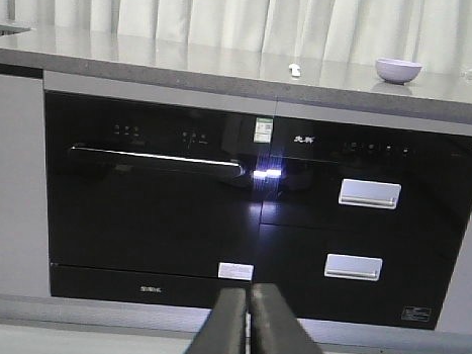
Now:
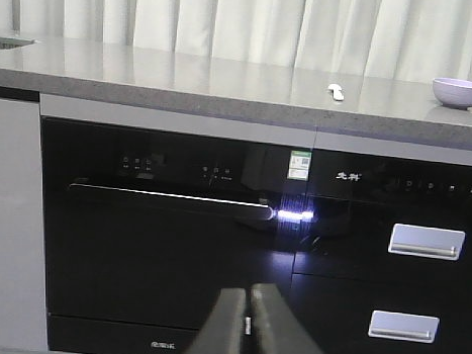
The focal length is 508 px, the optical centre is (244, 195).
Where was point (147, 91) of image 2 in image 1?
[135, 68]
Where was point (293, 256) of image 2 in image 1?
[260, 208]
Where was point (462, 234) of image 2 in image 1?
[398, 186]
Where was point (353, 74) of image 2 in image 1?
[313, 58]
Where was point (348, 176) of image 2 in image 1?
[303, 139]
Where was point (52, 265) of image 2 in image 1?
[54, 220]
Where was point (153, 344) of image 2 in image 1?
[142, 288]
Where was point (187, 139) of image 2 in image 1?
[169, 108]
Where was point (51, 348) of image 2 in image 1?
[52, 294]
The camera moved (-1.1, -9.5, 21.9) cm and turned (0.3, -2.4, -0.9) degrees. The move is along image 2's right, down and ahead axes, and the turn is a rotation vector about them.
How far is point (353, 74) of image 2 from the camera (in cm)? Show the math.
Match in image 1: (313, 58)
Lens distortion: small
Corrected for the turn = (313, 58) rotated by (-0.3, 2.4, 0.9) degrees = (337, 61)
Disparity in x = 337 - 353 = -16 px
Pixels from centre = 337 - 244 = 93 px
Depth = (focal length * move right - pixels from centre * move ahead) / disparity = (508 * (-1.1) - 93 * 21.9) / (-16) = (-558.8 - 2036.7) / (-16) = -2595.5 / (-16) = 162.2 cm
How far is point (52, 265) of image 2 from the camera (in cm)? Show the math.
Match in image 1: (54, 220)
Lens distortion: small
Corrected for the turn = (54, 220) rotated by (-0.3, 2.4, 0.9) degrees = (77, 220)
Disparity in y = 220 - 265 = -45 px
Pixels from centre = 220 - 195 = 25 px
Depth = (focal length * move down - pixels from centre * move ahead) / disparity = (508 * (-9.5) - 25 * 21.9) / (-45) = (-4826 - 547.5) / (-45) = -5373.5 / (-45) = 119.4 cm
